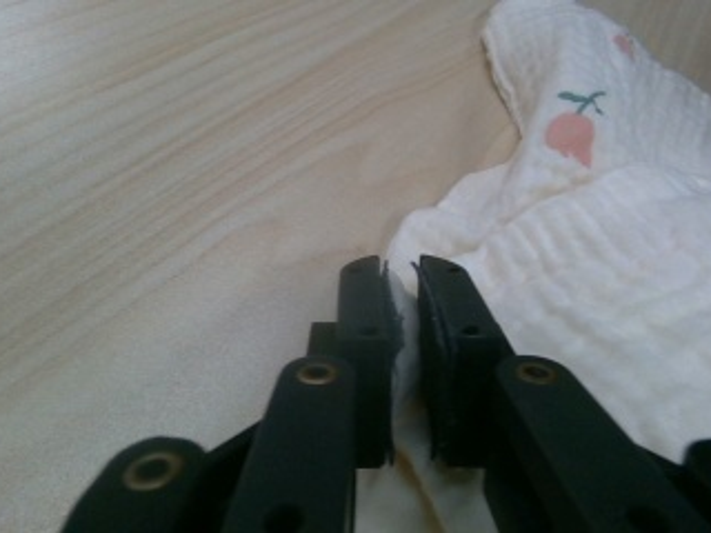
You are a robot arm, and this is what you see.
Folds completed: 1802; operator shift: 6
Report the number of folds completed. 1802 folds have been completed.
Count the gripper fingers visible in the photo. There are two gripper fingers.
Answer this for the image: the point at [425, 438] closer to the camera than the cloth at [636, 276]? Yes.
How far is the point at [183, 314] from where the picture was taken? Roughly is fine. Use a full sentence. Seen from the camera, the point at [183, 314] lies at a depth of 104 mm.
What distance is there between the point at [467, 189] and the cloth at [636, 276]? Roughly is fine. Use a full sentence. Taking depth into account, the point at [467, 189] and the cloth at [636, 276] are 49 mm apart.
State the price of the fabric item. Can't tell from the photo.
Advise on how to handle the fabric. Pinch an edge and lift gently.
